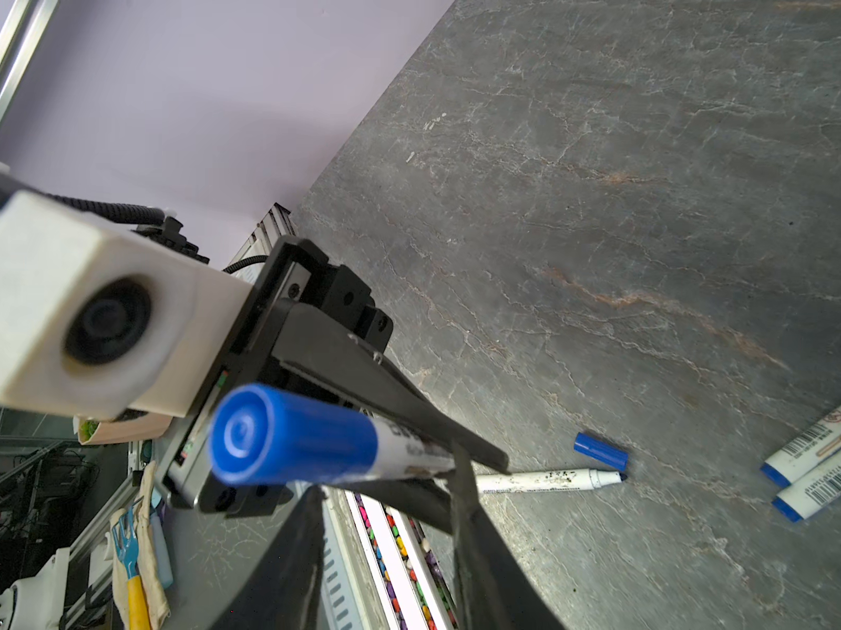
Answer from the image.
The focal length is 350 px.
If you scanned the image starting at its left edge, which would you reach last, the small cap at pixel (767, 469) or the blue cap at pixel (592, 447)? The small cap
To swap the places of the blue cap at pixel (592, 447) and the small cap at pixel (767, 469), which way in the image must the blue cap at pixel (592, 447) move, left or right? Right
